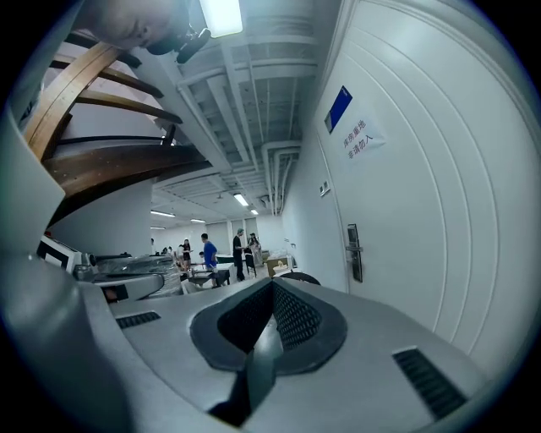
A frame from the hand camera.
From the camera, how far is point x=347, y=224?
2.3 feet
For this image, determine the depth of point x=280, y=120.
4.8 feet
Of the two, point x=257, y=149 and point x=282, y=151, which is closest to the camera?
point x=282, y=151
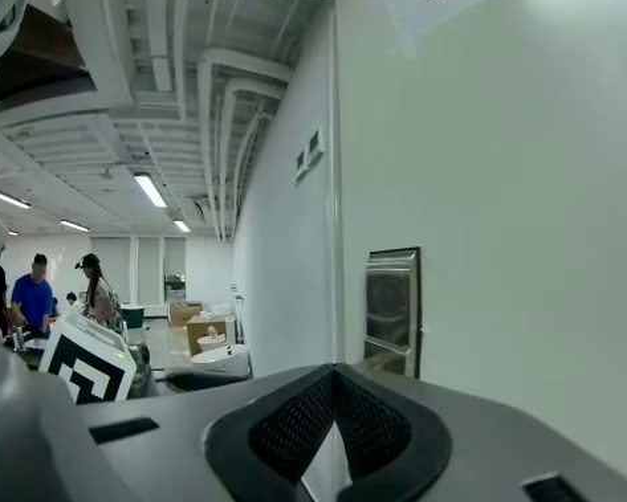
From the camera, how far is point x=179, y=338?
11.8 feet
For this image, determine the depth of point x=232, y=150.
6.3 feet
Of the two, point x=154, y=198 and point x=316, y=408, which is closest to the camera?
point x=316, y=408
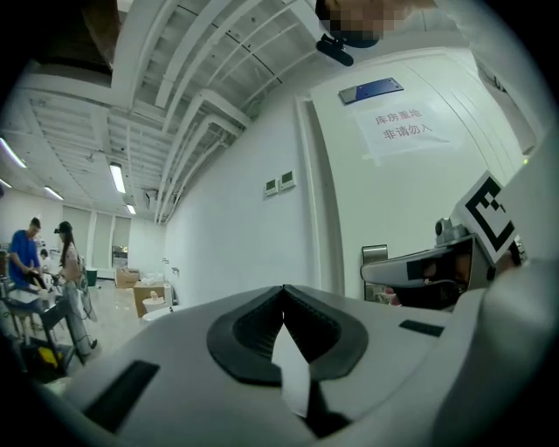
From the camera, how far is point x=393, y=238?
1.0 feet
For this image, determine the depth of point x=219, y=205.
3.6 feet
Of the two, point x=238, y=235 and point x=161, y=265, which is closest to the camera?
point x=238, y=235
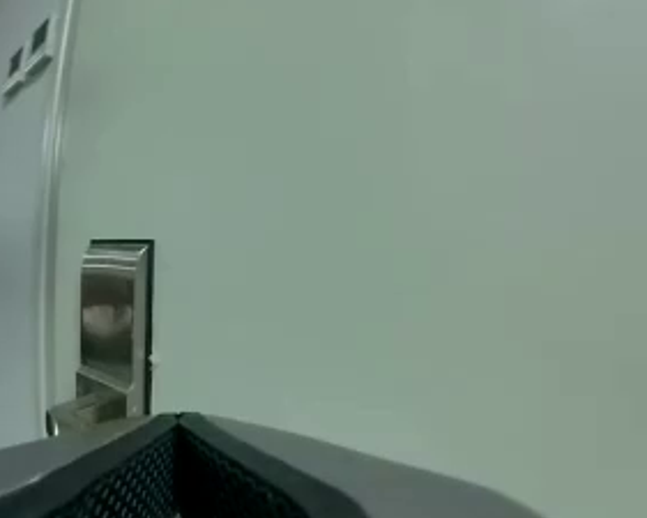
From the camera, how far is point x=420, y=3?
0.5 feet
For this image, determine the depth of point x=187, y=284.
0.7 feet
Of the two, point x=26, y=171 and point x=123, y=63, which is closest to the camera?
point x=123, y=63
